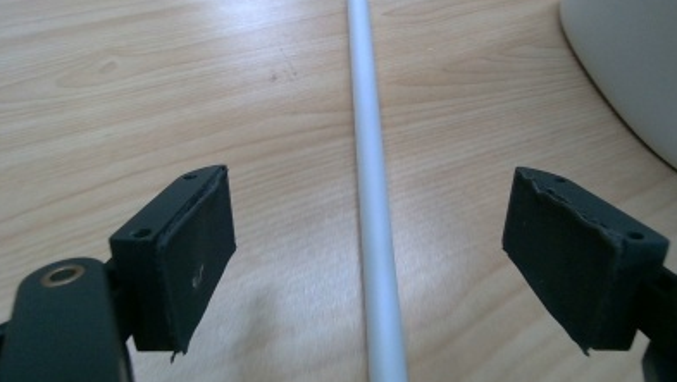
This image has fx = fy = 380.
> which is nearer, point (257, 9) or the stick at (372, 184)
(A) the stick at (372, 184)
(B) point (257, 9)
A
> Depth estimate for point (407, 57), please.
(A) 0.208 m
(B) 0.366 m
A
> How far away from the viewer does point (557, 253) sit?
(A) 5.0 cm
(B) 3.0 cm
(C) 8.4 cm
C
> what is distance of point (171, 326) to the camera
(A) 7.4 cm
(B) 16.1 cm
A
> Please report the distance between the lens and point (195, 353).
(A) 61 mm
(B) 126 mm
B
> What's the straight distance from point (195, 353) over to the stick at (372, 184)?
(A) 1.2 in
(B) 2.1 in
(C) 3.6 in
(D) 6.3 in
C
